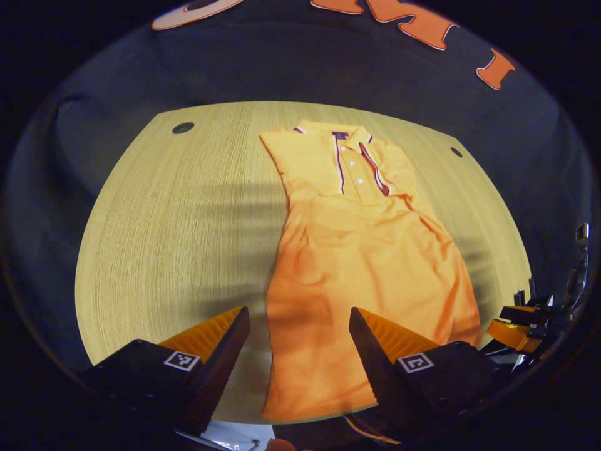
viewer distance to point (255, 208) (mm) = 282
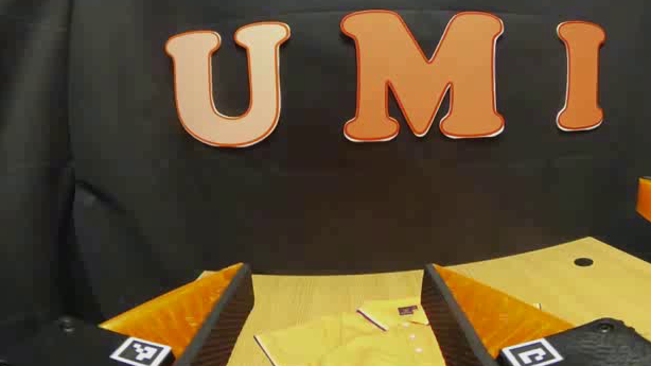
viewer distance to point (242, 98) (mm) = 789
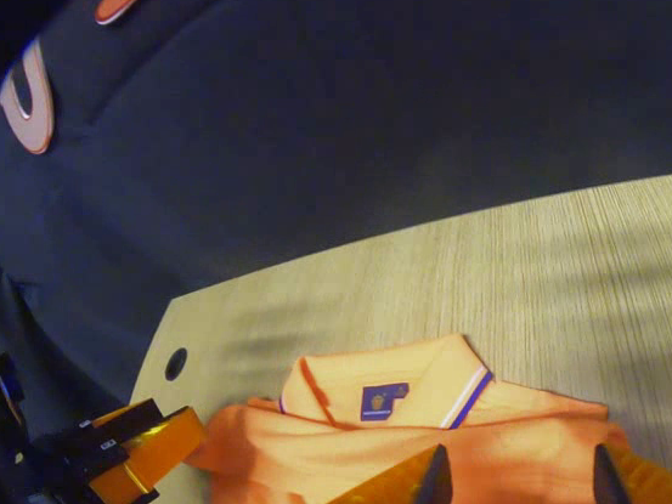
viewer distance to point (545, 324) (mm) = 222
